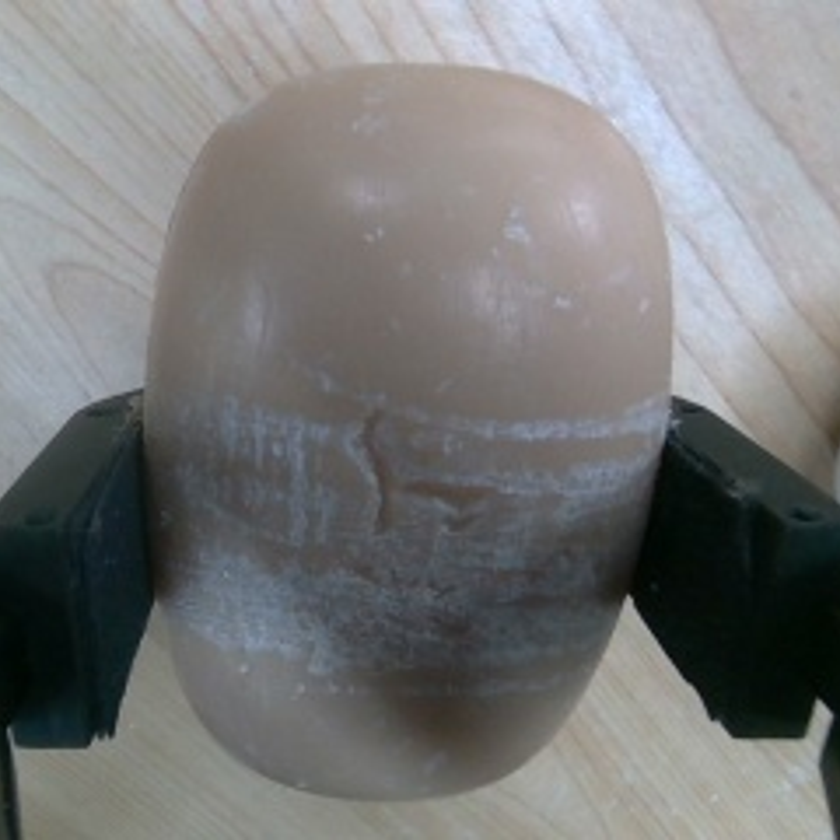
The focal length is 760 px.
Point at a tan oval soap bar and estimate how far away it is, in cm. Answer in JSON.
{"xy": [411, 344], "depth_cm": 6.7}
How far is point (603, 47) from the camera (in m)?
0.124
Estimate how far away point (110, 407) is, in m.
0.094
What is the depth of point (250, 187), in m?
0.068
